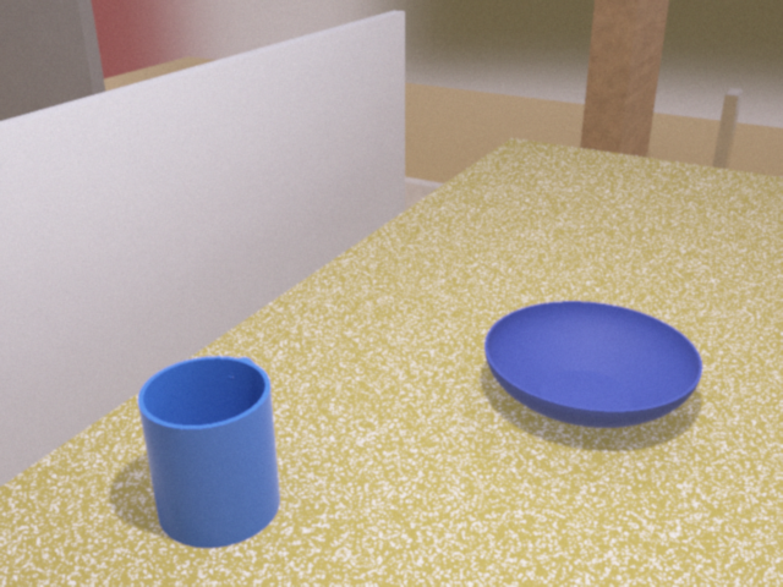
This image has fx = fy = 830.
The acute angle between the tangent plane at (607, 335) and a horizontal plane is 41°.
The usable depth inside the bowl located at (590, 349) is 4.1 centimeters.
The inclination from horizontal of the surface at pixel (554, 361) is 26°.
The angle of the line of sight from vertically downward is 63°.
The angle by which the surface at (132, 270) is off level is 90°.
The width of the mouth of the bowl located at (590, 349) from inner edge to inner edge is 15.9 centimeters.
